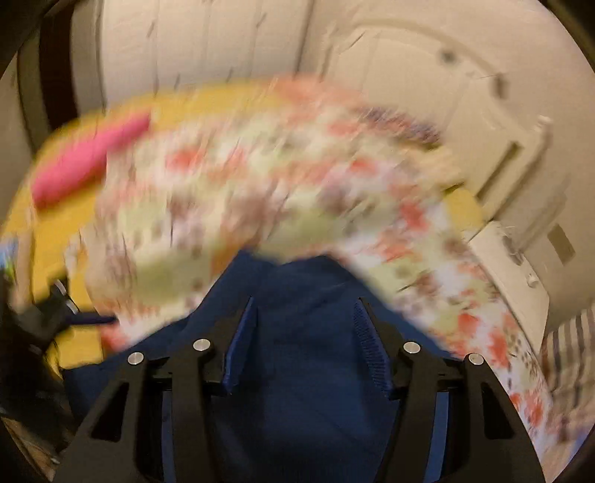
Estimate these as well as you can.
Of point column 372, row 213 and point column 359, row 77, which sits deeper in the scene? Point column 359, row 77.
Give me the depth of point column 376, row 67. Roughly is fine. 0.98 metres.
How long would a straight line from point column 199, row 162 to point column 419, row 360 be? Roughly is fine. 0.36 metres.
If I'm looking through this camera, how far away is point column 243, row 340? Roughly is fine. 0.08 metres.
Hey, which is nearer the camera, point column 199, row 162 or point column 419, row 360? Point column 419, row 360.
